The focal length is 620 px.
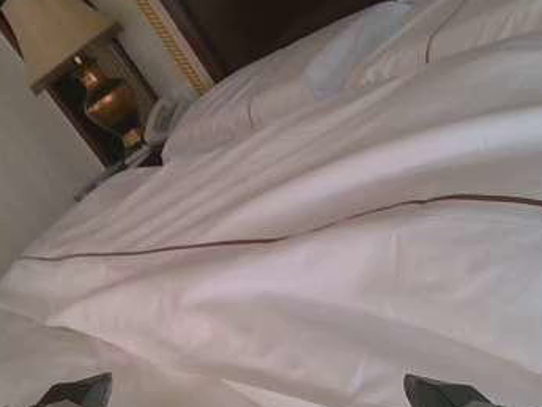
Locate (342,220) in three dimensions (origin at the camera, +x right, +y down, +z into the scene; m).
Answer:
(0.056, 0.014, 0.491)

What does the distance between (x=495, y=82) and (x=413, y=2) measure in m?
0.873

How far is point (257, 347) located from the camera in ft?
1.624

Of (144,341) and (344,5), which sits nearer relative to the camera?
(144,341)

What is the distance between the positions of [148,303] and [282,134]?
0.254 m

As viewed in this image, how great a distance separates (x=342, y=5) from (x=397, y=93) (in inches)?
40.44

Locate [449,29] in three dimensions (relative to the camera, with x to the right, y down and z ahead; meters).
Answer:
(0.254, -0.248, 0.917)

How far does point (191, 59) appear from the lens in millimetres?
2299

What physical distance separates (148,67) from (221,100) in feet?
3.336

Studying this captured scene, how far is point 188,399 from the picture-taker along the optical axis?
586 millimetres

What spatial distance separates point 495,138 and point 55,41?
2.115m

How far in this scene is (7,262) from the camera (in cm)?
342.1

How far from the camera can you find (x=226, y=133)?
151.8cm

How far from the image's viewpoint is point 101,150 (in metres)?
3.652

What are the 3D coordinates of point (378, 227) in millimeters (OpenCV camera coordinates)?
(75, 18, 438)

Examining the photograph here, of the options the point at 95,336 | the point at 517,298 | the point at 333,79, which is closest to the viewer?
the point at 517,298

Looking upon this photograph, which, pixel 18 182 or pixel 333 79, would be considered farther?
pixel 18 182

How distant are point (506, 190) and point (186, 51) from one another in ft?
6.593

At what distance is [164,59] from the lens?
95.23 inches

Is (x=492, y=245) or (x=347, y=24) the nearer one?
(x=492, y=245)

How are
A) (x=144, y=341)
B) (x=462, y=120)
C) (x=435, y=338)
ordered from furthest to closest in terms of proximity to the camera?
(x=144, y=341)
(x=462, y=120)
(x=435, y=338)

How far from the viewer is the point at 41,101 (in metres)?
3.584

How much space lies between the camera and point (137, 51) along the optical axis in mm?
2544
